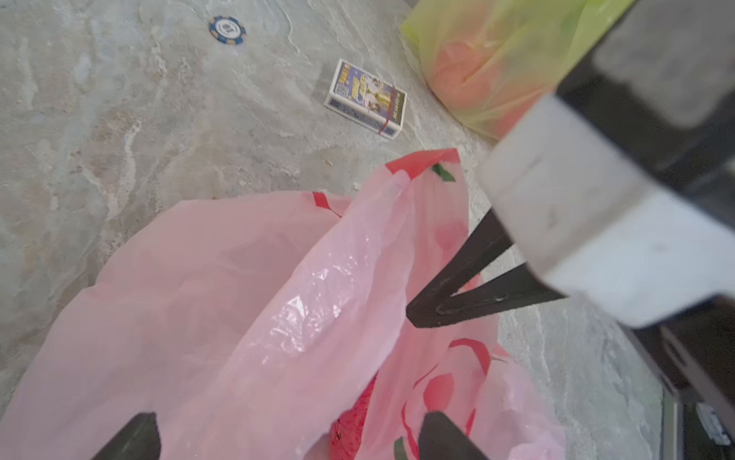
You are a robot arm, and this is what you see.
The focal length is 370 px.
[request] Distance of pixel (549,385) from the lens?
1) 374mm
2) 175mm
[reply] 1) 374mm
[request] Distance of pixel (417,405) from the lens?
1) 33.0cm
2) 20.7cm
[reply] 2) 20.7cm
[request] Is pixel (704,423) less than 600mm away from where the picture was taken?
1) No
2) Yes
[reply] 2) Yes
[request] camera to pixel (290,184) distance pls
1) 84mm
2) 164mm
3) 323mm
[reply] 3) 323mm
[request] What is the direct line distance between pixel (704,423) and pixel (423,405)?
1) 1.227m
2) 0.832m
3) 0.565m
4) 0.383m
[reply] 4) 0.383m
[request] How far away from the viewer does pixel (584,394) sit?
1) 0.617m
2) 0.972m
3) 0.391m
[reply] 3) 0.391m
